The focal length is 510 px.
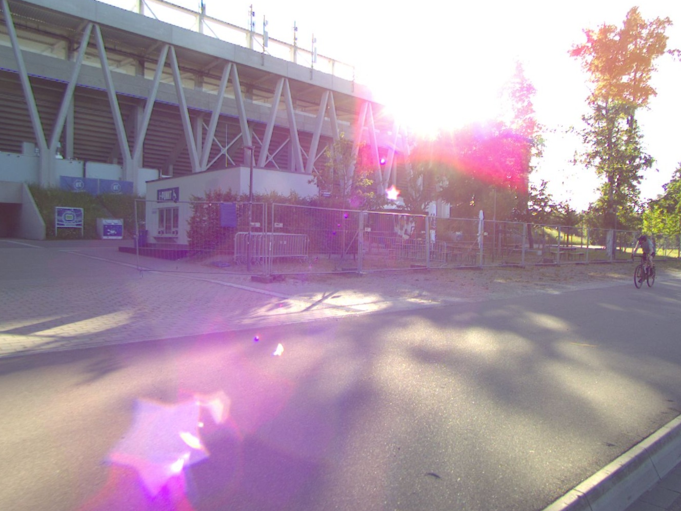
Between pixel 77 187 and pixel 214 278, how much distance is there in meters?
42.8

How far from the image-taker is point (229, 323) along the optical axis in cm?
732

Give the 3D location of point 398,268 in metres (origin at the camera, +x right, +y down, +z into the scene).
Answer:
(2.10, 0.47, 18.69)

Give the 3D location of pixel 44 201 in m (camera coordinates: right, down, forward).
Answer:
(-24.24, -4.22, 40.52)

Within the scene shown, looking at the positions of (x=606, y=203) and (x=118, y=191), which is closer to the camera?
(x=606, y=203)

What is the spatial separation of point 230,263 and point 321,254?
5637 mm

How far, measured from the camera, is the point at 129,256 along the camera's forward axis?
20084 millimetres

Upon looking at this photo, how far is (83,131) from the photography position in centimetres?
6259

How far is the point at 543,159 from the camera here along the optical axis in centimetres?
4995

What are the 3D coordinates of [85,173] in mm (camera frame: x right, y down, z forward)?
(-25898, -7963, 50352)

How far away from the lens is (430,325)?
305 inches

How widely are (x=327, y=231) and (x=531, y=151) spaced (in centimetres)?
2746

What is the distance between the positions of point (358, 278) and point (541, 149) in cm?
3622

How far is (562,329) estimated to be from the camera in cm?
784

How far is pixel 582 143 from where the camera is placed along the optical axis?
44.1 metres

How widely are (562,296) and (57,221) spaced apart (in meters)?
36.7

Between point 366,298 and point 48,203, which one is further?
point 48,203

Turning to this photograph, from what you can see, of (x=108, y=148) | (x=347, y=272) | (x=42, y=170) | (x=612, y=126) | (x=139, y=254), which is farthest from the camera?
(x=108, y=148)

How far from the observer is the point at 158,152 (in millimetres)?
71160

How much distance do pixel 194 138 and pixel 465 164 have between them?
3125cm

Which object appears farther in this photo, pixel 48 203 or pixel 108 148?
pixel 108 148

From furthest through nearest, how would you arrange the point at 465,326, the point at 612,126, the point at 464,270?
the point at 612,126 > the point at 464,270 > the point at 465,326

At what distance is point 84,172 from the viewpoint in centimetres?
5031
